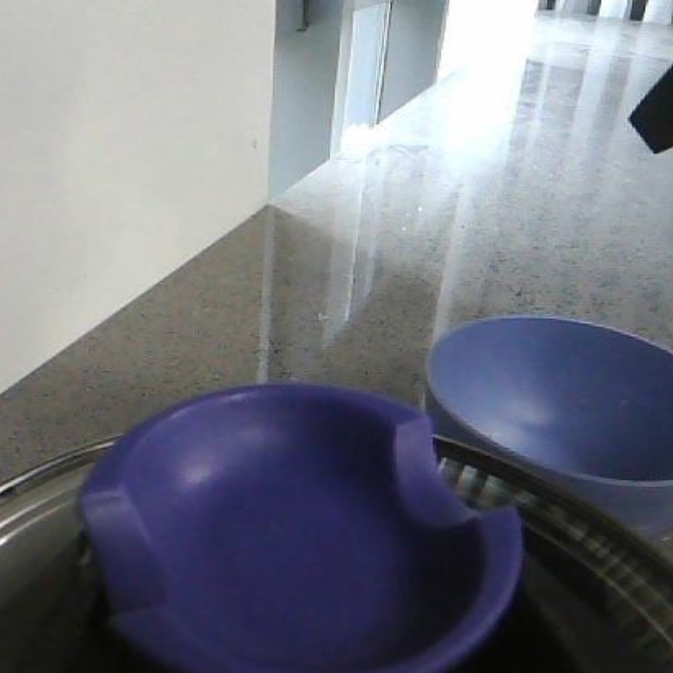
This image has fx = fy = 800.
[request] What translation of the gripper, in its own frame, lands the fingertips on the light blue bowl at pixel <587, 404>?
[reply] 0.169 m right, 0.112 m down and 0.320 m forward
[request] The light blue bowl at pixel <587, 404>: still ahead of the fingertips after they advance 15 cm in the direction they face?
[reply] Yes
